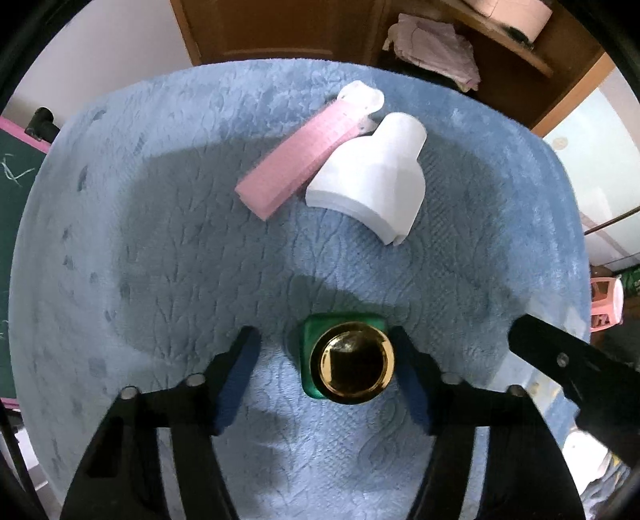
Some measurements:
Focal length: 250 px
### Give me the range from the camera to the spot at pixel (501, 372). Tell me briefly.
Maybe 0.11 meters.

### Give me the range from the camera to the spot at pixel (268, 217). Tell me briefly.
Maybe 0.12 meters.

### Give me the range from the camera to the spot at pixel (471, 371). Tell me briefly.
Maybe 0.11 meters.

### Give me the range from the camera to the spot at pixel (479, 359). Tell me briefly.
Maybe 0.12 meters.

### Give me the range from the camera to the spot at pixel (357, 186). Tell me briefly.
Maybe 0.11 meters.

